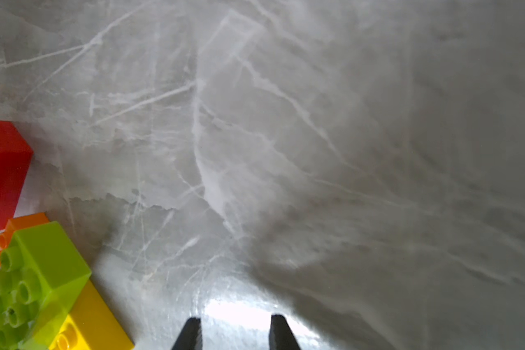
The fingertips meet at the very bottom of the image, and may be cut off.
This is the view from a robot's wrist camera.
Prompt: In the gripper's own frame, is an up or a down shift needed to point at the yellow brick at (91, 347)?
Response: down

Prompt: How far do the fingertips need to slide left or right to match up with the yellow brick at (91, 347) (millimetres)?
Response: left by 68 millimetres

